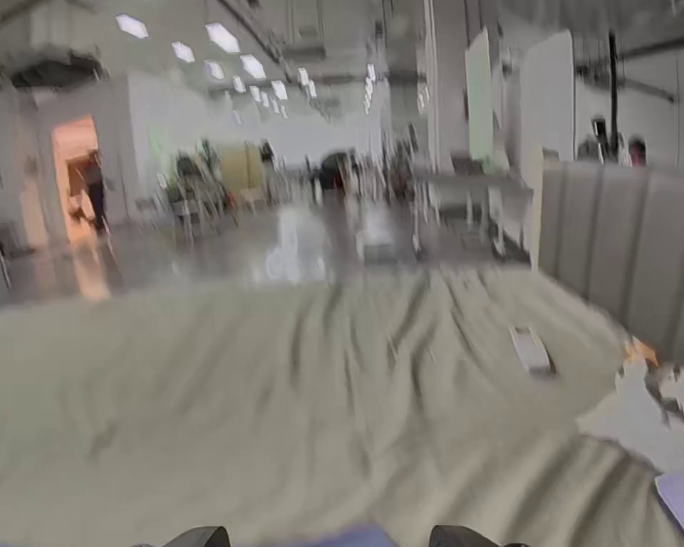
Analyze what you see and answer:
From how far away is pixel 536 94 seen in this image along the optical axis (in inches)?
117.06

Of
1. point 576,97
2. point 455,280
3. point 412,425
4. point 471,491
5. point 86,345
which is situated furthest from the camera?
point 576,97

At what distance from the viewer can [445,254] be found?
3644 mm

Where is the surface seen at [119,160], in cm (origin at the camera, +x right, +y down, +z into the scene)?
(-400.4, -224.7, 662.5)

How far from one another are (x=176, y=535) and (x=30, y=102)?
919.3cm

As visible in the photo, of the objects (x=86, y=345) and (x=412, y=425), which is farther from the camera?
(x=86, y=345)

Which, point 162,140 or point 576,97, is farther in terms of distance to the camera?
point 162,140

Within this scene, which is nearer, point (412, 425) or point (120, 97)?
point (412, 425)

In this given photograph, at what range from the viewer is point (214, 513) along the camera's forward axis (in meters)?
0.357

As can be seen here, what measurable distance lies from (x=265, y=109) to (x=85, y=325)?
756.9 centimetres

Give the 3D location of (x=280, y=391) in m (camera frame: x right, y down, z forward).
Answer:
(-0.094, 0.178, 0.591)

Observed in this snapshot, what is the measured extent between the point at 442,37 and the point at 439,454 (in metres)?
6.556

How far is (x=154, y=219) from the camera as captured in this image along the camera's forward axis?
637.2 cm

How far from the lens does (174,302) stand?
1.052 meters

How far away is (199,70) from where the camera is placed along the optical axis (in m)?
7.217

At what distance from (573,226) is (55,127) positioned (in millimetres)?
8650

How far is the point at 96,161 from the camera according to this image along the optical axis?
658.9 centimetres

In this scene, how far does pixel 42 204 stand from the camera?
6465 millimetres

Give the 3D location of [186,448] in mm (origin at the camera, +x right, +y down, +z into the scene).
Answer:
(-203, 219, 461)

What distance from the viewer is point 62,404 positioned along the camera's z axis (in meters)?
0.559

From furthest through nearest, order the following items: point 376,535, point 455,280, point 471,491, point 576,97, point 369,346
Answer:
1. point 576,97
2. point 455,280
3. point 369,346
4. point 471,491
5. point 376,535

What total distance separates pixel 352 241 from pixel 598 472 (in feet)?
13.453

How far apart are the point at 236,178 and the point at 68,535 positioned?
767.9 centimetres
